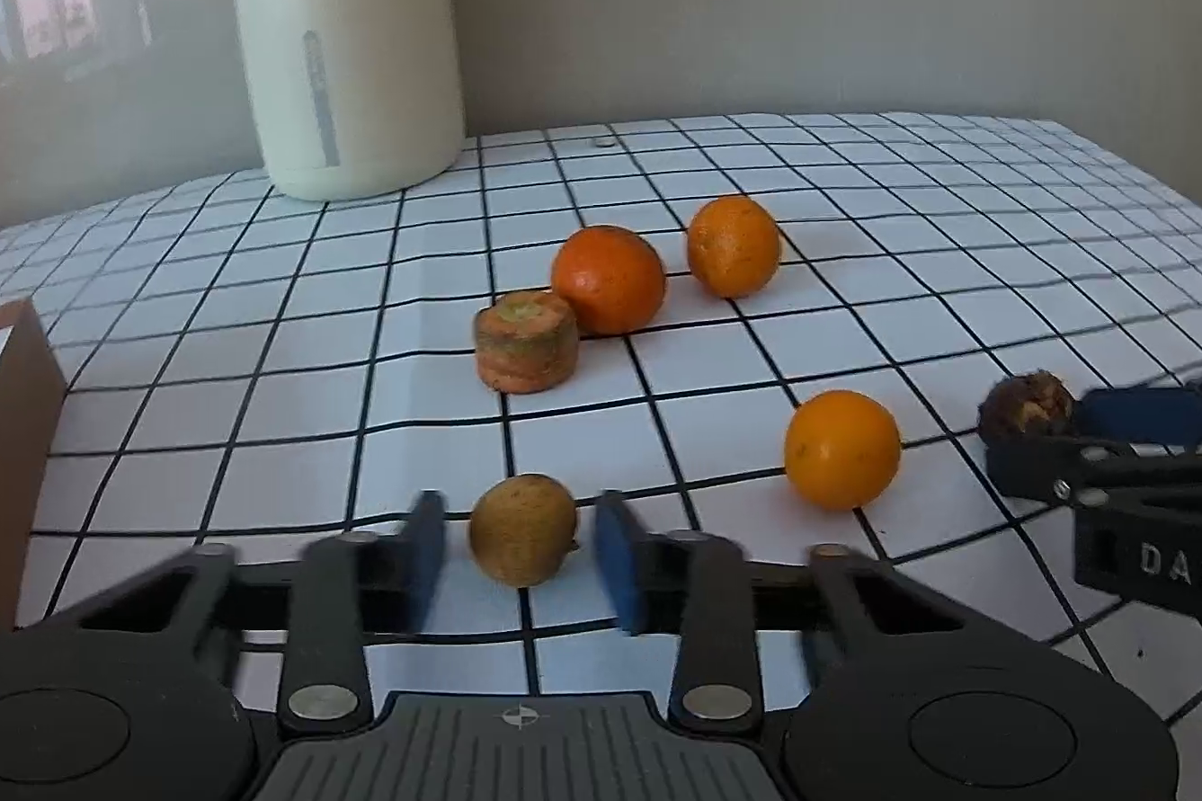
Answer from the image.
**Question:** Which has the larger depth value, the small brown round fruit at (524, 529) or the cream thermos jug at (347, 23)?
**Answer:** The cream thermos jug

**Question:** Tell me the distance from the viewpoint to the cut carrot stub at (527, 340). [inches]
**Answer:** Around 8.5 in

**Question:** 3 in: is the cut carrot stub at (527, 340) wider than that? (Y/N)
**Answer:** N

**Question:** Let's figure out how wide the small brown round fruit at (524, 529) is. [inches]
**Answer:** Around 1.0 in

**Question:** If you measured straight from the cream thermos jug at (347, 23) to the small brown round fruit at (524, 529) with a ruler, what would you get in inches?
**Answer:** Around 11.7 in

